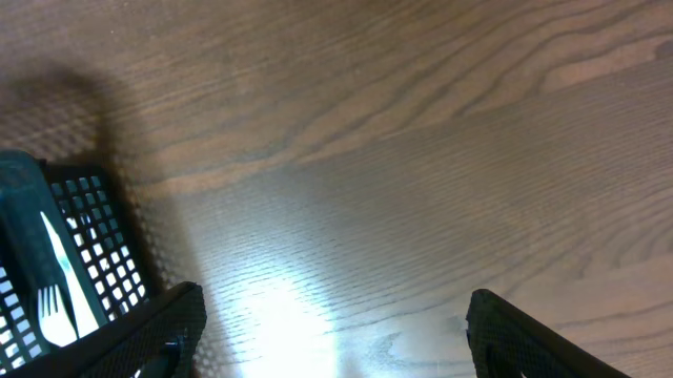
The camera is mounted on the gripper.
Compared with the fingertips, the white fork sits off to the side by 24.6 cm left.
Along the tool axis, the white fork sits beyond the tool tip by 14.7 cm.
